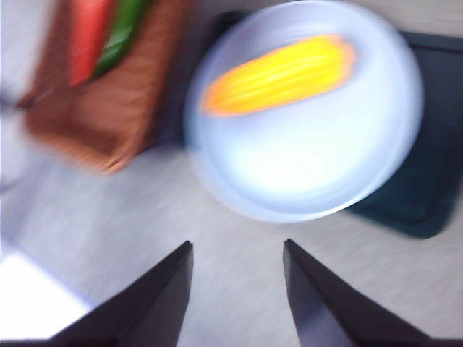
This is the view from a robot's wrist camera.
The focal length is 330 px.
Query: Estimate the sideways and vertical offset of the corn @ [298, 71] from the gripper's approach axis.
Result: Right by 5.0 cm and up by 5.2 cm.
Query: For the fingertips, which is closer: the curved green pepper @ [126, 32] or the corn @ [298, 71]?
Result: The corn.
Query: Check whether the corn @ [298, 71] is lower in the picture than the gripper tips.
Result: No.
